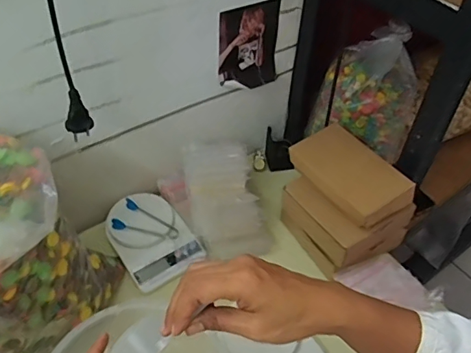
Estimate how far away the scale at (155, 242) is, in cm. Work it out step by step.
Endpoints: (125, 197), (175, 277)
True size ≈ 16.2 cm
Size in pixels = √((175 - 125)² + (277 - 197)²) = 94 px
Focal length ≈ 470 px
Depth = focal length · true size / size in pixels = 470 · 16.2 / 94 = 81.0 cm
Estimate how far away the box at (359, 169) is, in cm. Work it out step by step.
Endpoints: (303, 140), (396, 212)
True size ≈ 19.1 cm
Size in pixels = √((396 - 303)² + (212 - 140)²) = 118 px
Depth = focal length · true size / size in pixels = 470 · 19.1 / 118 = 76.1 cm
